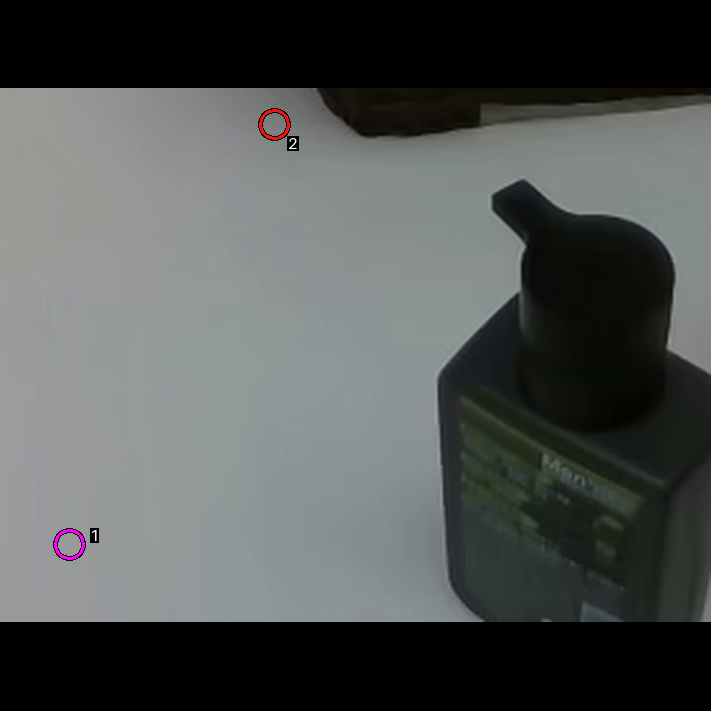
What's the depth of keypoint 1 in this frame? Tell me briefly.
Maybe 17.4 inches.
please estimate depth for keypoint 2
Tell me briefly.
About 21.9 inches.
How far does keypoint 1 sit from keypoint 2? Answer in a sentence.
My estimate is 7.2 inches.
